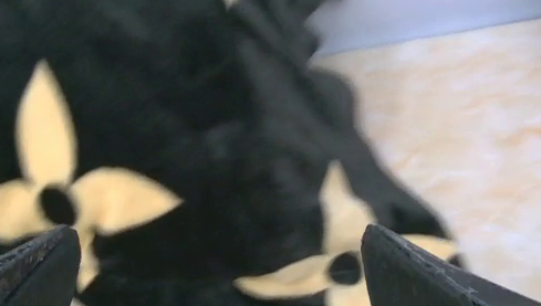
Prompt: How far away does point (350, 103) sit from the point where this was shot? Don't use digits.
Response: forty-one centimetres

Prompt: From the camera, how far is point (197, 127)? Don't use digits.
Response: thirty-one centimetres

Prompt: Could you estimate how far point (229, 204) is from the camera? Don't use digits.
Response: thirty-one centimetres

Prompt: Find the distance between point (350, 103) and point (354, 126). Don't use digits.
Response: two centimetres

